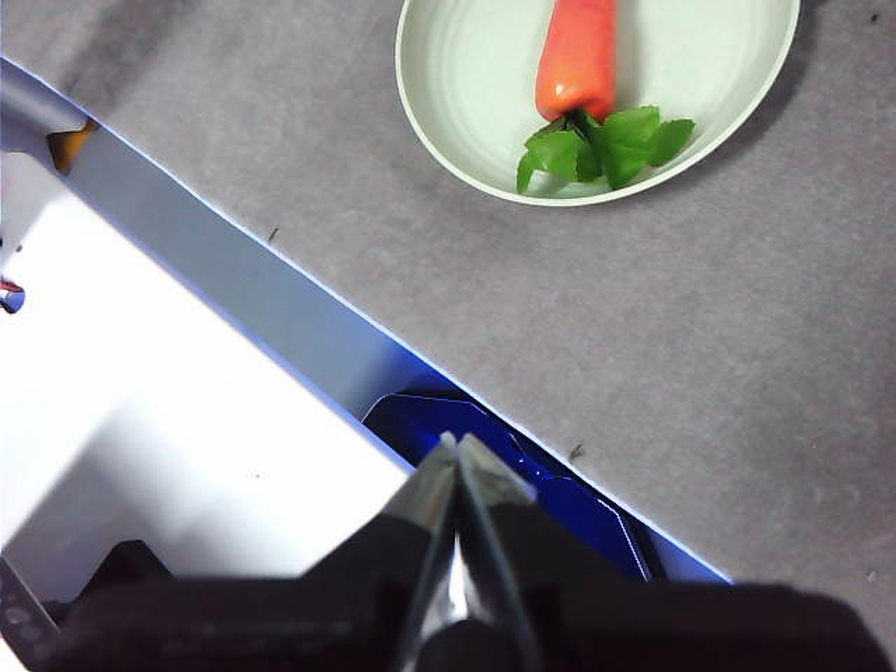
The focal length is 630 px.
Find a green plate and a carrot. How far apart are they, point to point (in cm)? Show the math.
Green plate: pixel (461, 69), depth: about 36.8 cm
Carrot: pixel (578, 58), depth: about 29.8 cm
Offset in the image plane: about 6.0 cm
Depth offset = 36.8 - 29.8 = 7.0 cm
Total distance = sqrt(offset in the image plane^2 + depth offset^2) = sqrt(6.0^2 + 7.0^2) = 9.2 cm
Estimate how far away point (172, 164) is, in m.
0.419
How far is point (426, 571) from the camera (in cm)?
8.7
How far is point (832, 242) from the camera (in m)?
0.288
